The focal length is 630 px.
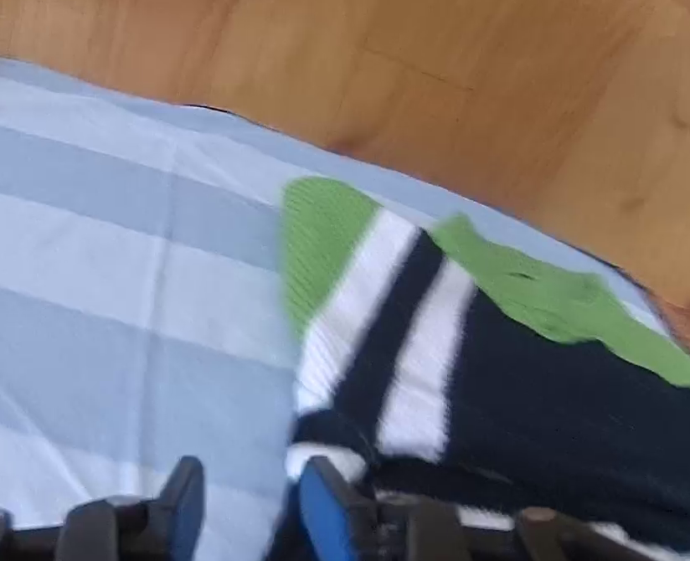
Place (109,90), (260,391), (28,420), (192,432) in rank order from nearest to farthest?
(28,420)
(192,432)
(260,391)
(109,90)

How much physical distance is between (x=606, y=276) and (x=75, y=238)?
400 millimetres

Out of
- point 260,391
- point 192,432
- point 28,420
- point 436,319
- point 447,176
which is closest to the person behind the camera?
point 28,420

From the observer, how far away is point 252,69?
0.40m

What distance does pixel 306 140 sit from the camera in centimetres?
42.6

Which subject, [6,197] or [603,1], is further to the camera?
[603,1]

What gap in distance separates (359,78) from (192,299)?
0.726 ft

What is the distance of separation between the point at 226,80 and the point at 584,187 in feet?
0.91

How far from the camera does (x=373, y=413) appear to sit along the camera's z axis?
22.2 centimetres

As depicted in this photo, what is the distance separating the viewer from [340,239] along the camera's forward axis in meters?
0.29

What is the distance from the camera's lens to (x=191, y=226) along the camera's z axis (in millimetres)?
292

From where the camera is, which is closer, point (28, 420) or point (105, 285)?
point (28, 420)

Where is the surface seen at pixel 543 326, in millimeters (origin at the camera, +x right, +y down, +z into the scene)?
(111, 24, 338)

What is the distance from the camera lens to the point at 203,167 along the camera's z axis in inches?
13.41

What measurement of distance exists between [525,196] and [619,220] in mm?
88

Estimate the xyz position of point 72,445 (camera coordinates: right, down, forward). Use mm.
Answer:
(-86, 53, 182)

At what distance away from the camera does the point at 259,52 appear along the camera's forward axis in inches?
15.33

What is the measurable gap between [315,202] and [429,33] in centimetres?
17.1

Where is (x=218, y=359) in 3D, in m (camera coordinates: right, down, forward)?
(-0.048, 0.030, 0.237)

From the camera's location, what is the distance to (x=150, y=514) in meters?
0.10

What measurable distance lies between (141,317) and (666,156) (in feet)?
1.35

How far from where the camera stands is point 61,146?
0.987 feet

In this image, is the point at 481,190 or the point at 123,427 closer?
the point at 123,427
